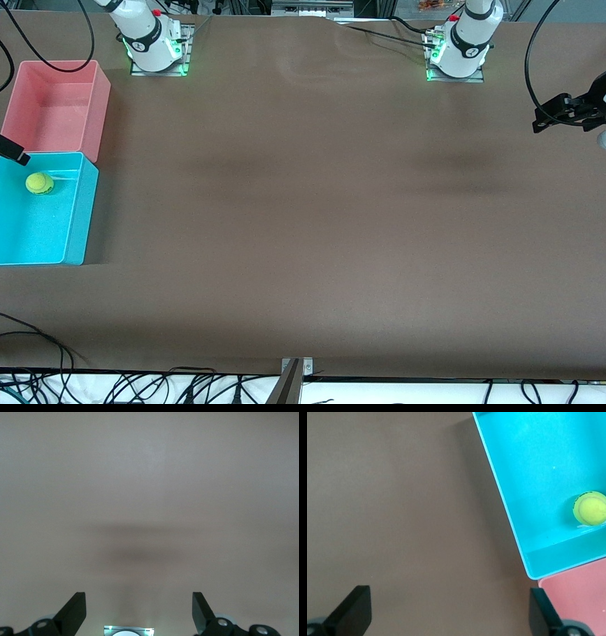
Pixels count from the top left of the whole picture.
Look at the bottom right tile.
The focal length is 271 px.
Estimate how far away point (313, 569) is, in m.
0.57
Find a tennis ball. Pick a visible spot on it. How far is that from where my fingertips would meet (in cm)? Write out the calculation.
Where the fingertips would meet: pixel (452, 593), depth: about 16.4 cm
Tennis ball: pixel (591, 510), depth: about 49.0 cm
Forward = object depth - fingertip depth = 49.0 - 16.4 = 32.6 cm
Right of the fingertips: about 23.2 cm
Down from the fingertips: about -3.3 cm
Straight-line distance = sqrt(forward^2 + right^2 + down^2) = sqrt(32.6^2 + 23.2^2 + (-3.3)^2) = 40.1 cm
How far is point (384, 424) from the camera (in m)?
0.53
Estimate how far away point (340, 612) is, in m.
0.12
